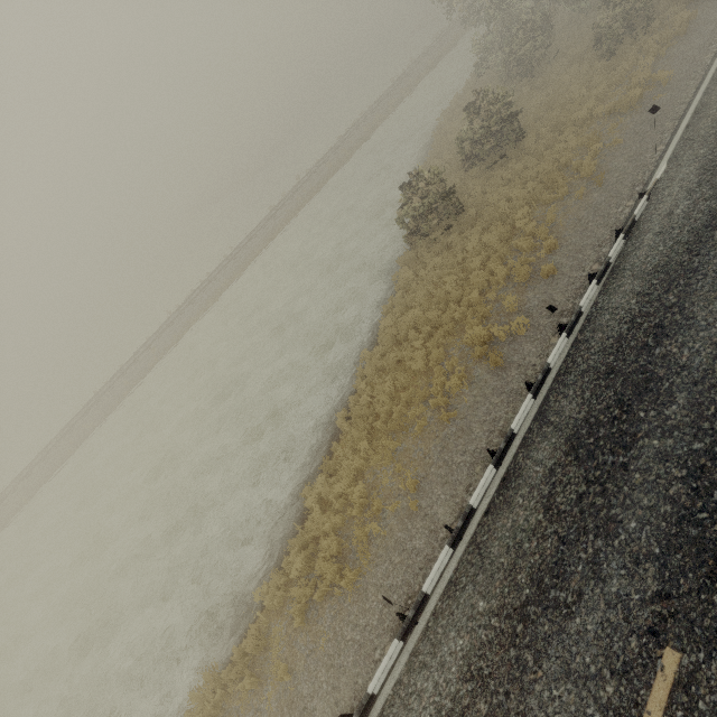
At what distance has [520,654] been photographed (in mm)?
6500

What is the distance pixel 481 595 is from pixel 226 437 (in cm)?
1377

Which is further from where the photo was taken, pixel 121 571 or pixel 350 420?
pixel 121 571

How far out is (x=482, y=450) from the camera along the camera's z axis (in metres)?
9.51

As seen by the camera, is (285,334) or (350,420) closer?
(350,420)

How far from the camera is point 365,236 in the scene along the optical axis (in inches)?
898

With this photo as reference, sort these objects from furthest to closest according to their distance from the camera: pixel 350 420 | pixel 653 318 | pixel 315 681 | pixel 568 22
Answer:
pixel 568 22 → pixel 350 420 → pixel 653 318 → pixel 315 681

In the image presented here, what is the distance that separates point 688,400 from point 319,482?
31.7ft

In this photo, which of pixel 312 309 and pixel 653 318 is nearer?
pixel 653 318

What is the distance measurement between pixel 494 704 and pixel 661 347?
26.7ft

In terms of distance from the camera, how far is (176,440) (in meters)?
20.6

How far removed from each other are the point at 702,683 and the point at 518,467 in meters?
4.15

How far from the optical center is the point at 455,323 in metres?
13.2

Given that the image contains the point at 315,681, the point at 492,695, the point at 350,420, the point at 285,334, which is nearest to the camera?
the point at 492,695

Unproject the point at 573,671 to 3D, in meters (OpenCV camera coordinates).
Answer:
(3.59, 5.24, 6.00)

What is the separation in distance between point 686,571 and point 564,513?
1923 mm

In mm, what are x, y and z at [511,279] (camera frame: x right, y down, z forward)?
(5465, -2823, 12812)

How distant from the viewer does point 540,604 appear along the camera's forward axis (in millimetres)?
6770

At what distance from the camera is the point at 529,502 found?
796cm
